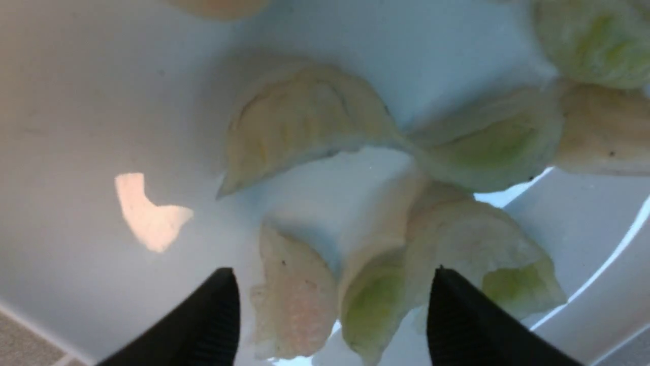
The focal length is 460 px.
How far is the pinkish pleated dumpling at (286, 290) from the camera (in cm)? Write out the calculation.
Physical span ≈ 2.6 cm
Edges: (251, 290), (336, 290)
Apparent span = 336 - 251 = 85 px
Distance from the camera = focal length × physical span / apparent span = 460 × 2.6 / 85 = 14.1 cm
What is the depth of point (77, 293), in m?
0.126
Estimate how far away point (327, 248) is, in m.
0.136
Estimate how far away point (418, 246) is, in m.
0.135
